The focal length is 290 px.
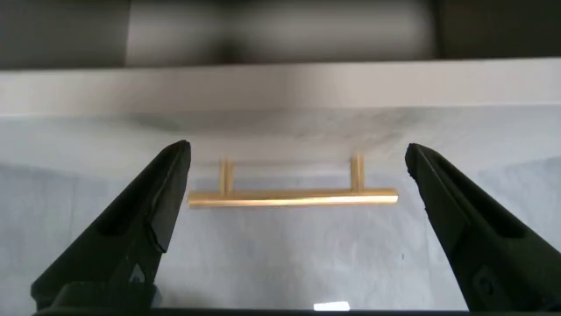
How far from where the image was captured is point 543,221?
62.1cm
